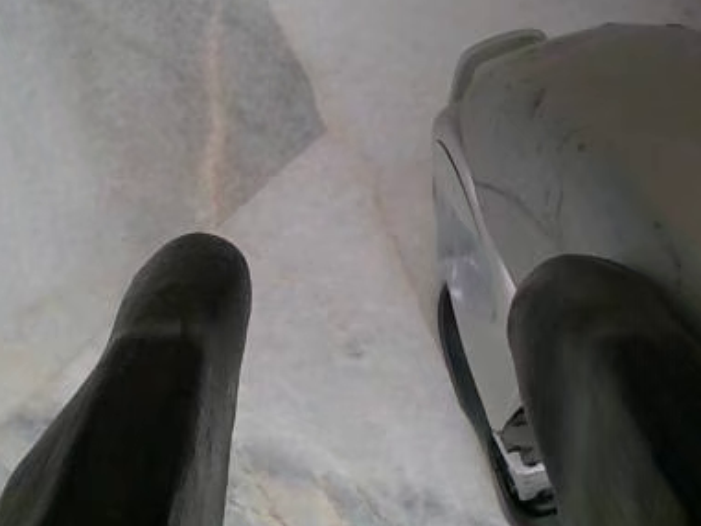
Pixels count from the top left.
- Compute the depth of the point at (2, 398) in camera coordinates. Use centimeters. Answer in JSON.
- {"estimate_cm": 55.6}
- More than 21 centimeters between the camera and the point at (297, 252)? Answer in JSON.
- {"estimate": true}
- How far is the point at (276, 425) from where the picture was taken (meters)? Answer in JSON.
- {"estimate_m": 0.533}
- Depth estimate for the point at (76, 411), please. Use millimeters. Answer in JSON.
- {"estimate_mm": 66}
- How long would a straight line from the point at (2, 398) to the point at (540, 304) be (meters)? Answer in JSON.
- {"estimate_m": 0.553}
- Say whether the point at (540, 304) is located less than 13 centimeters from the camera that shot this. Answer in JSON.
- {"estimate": true}
